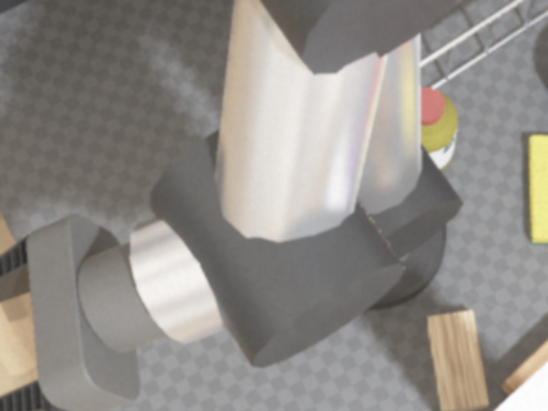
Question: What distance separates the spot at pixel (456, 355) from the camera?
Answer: It's 106.1 cm away.

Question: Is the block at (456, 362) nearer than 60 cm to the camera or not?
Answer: no

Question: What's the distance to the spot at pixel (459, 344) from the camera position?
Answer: Depth: 106.3 cm.

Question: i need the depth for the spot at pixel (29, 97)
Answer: 118.8 cm from the camera.

